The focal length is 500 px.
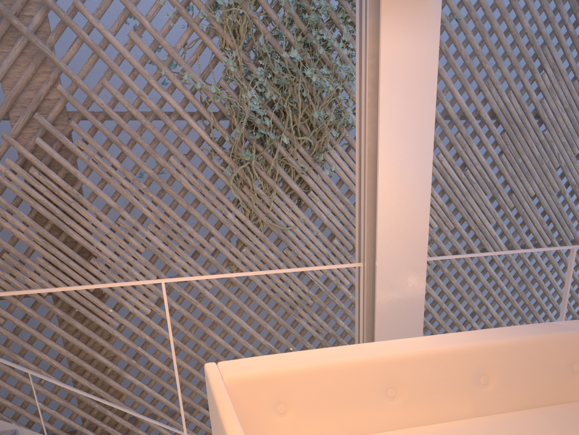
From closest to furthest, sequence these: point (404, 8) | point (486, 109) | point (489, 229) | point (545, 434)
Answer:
point (545, 434), point (404, 8), point (489, 229), point (486, 109)

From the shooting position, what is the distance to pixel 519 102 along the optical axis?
352 centimetres

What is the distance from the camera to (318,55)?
2.96m

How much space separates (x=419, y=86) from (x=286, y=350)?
198 centimetres

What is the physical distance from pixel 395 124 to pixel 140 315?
1805mm

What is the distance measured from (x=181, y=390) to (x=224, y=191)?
3.68 feet

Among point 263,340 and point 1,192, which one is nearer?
point 1,192

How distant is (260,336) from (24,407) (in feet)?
4.43

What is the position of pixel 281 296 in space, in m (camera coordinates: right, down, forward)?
(-0.04, 0.43, 2.99)

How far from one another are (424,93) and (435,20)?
145 mm

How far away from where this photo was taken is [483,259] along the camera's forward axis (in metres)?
3.47

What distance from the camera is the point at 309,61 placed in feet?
9.86

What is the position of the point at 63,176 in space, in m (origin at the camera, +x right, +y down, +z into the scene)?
(-1.08, -0.17, 2.67)

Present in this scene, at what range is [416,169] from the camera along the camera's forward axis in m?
1.43

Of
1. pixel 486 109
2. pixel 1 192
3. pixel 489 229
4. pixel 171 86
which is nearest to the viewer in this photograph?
pixel 1 192

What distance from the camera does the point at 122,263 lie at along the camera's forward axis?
8.80 ft

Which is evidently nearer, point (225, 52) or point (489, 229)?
point (225, 52)

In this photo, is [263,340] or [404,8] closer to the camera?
[404,8]

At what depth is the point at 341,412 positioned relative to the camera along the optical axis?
38.2 inches

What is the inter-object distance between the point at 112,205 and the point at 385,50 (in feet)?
5.58

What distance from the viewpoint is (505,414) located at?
1.02 metres

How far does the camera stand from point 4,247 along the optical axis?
251 cm

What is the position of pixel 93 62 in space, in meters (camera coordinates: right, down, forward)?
(-0.89, -0.64, 2.73)
